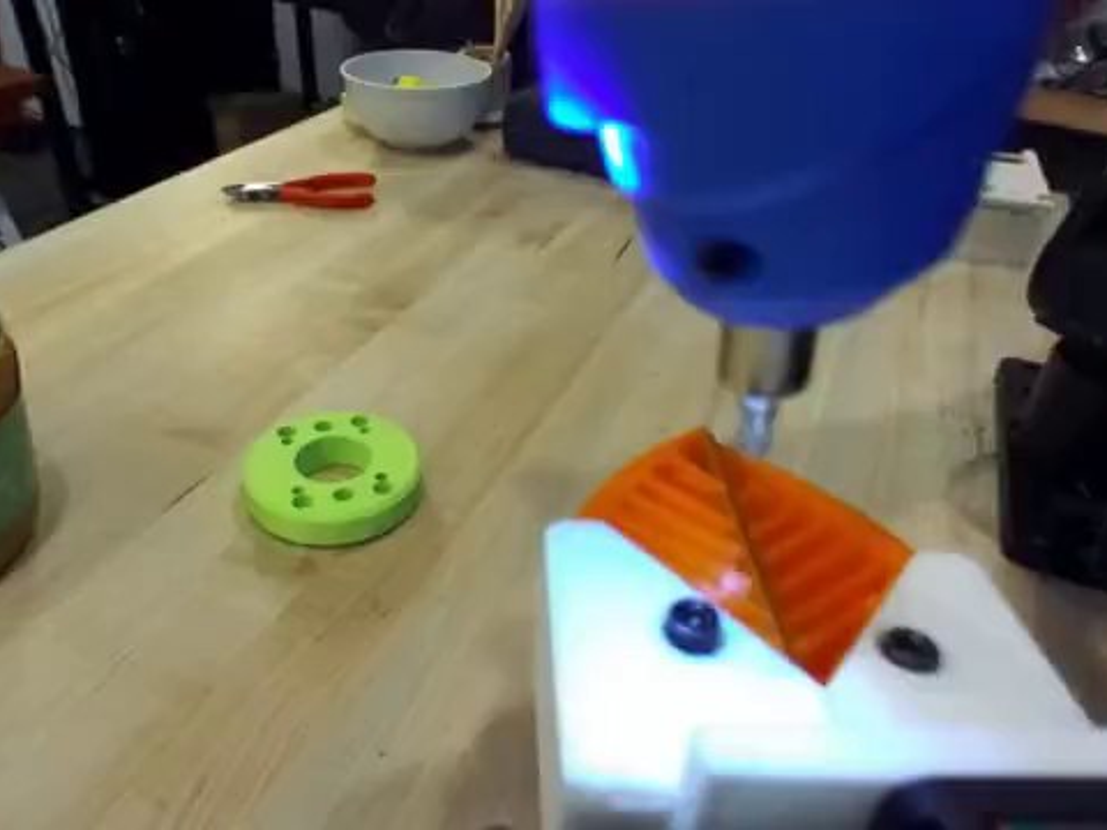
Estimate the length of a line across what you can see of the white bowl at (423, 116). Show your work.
Actual size ≈ 13.7 cm
Edge pixels: (344, 100), (483, 100)
Size in the image = 483 − 344 = 139 px
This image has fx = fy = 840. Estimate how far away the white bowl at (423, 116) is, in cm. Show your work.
Distance = focal length × actual size / size in the image = 840 × 13.7 / 139 = 82.8 cm
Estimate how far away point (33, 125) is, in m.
1.815
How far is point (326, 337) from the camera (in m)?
0.559
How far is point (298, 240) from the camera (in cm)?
67.9
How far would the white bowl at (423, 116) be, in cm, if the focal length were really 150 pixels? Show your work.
Distance = focal length × actual size / size in the image = 150 × 13.7 / 139 = 14.8 cm
